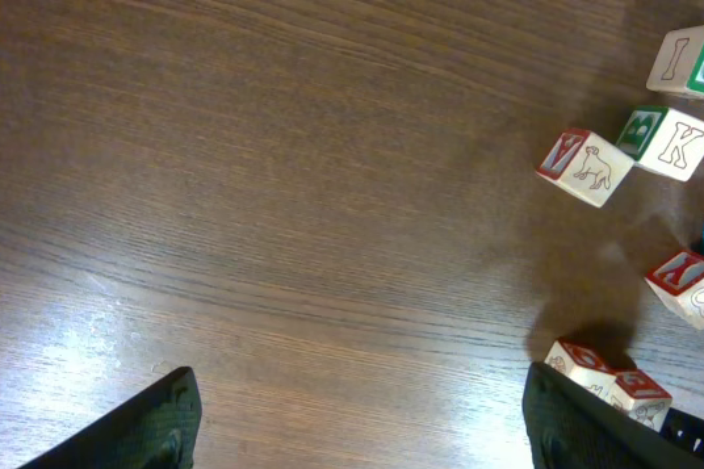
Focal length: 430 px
Viewing this image upside down (turned, not mirrored), which side of the pale wooden block located at (x=695, y=289) is the butterfly block located at (x=587, y=166) on, left or right?
[a] right
[b] left
-> [a] right
Pick the item nearer the photo's left edge: the pale wooden block located at (x=695, y=289) or the butterfly block located at (x=587, y=166)?
[a] the pale wooden block
[b] the butterfly block
-> [b] the butterfly block
Viewed upside down, would the pale wooden block located at (x=695, y=289) look lower in the photo than the butterfly block located at (x=587, y=166)?
[a] no
[b] yes
-> [a] no
